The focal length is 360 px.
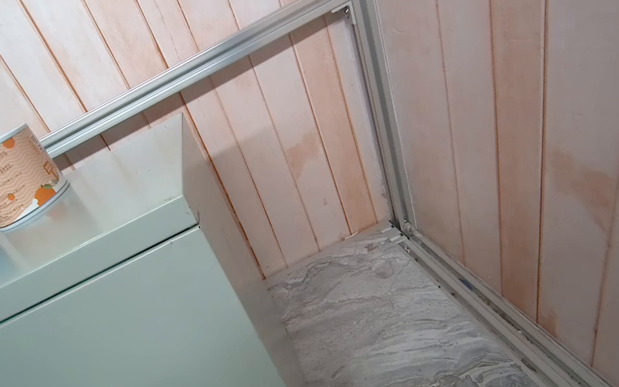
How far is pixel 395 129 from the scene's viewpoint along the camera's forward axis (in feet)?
2.074

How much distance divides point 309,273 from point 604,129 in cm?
41.7

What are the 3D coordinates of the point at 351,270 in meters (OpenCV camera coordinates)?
(0.063, 0.124, 0.620)

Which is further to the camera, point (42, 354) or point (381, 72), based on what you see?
point (381, 72)

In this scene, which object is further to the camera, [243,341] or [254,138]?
[254,138]

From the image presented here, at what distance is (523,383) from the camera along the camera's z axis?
1.362 feet

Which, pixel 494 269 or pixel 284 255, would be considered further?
pixel 284 255

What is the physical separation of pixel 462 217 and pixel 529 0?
290 mm

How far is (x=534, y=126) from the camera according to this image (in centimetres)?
40.6

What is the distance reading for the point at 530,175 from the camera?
0.436 m

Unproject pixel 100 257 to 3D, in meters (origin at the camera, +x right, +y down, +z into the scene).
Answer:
(-0.124, 0.035, 0.189)

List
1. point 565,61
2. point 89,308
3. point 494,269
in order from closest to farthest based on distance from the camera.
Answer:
point 89,308
point 565,61
point 494,269

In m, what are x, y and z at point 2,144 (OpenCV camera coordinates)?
(-0.254, -0.039, 0.253)

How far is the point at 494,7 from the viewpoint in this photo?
38.8 cm

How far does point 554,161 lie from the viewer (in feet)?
1.316

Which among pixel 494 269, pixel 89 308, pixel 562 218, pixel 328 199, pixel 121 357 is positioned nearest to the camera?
pixel 89 308

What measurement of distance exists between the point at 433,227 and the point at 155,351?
0.544 m

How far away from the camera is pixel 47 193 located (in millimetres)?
281

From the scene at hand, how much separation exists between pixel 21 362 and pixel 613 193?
48.1cm

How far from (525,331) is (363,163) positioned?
0.326m

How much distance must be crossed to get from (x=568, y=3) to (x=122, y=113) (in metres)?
0.483

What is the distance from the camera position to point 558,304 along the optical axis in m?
0.472

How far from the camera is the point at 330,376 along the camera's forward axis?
18.48 inches
